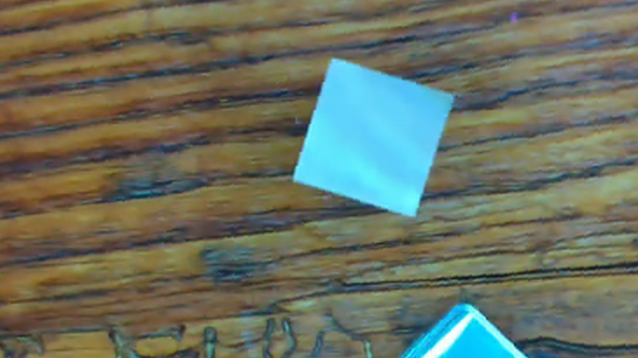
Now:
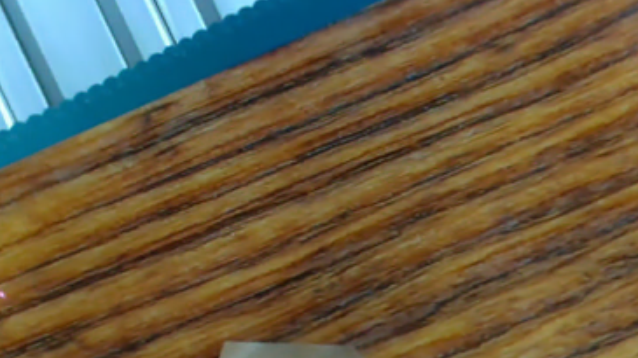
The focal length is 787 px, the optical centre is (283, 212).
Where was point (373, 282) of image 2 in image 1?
[461, 60]
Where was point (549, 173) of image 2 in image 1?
[636, 8]
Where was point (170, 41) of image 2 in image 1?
out of view
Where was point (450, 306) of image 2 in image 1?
[519, 97]
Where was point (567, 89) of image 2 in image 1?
out of view
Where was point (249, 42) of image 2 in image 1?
out of view
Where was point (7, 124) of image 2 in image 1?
out of view
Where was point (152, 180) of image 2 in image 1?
out of view
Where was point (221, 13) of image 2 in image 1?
out of view
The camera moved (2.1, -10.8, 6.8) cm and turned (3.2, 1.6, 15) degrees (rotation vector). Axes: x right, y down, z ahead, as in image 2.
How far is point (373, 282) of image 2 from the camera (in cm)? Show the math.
In image 1: (461, 60)
Lens distortion: small
With the camera's turn undone = (461, 60) rotated by (-3.2, -1.6, -15) degrees = (398, 68)
Shift in y = 68 − 282 = -214 px
Pixels from centre = 68 − 212 = -144 px
Depth = (focal length × move down − pixels from centre × move ahead) ÷ shift = (787 × (-10.8) − (-144) × 6.8) ÷ (-214) = (-8499.6 − (-979.2)) ÷ (-214) = -7520.4 ÷ (-214) = 35.1 cm
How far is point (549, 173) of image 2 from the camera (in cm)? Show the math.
In image 1: (636, 8)
Lens distortion: small
With the camera's turn undone = (636, 8) rotated by (-3.2, -1.6, -15) degrees = (548, -23)
Shift in y = -23 − 173 = -196 px
Pixels from centre = -23 − 212 = -235 px
Depth = (focal length × move down − pixels from centre × move ahead) ÷ shift = (787 × (-10.8) − (-235) × 6.8) ÷ (-196) = (-8499.6 − (-1598)) ÷ (-196) = -6901.6 ÷ (-196) = 35.2 cm
